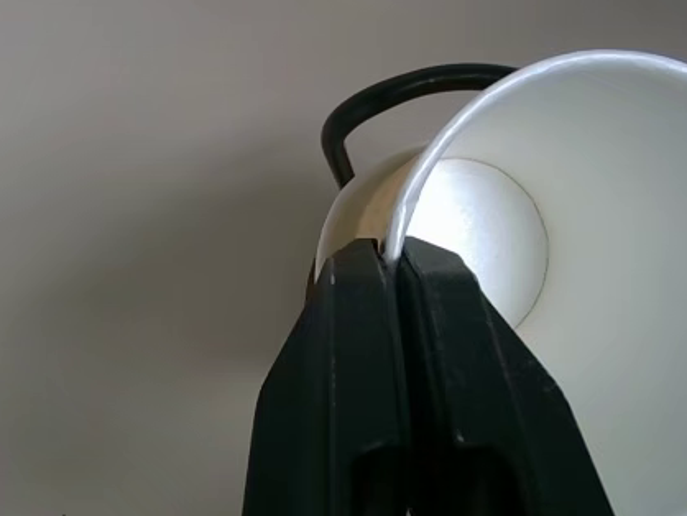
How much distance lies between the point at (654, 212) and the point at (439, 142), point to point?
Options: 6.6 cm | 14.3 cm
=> 6.6 cm
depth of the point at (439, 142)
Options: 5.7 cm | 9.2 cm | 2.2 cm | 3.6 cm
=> 9.2 cm
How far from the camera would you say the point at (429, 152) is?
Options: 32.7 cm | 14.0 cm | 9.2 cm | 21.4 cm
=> 9.2 cm
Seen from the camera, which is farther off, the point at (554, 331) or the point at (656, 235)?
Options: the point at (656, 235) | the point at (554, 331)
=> the point at (554, 331)
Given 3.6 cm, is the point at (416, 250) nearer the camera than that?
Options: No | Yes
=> No
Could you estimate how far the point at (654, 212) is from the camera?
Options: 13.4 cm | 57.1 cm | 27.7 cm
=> 13.4 cm
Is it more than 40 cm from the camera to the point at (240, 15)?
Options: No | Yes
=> No
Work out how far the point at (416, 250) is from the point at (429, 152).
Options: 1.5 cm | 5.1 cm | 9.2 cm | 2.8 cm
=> 1.5 cm
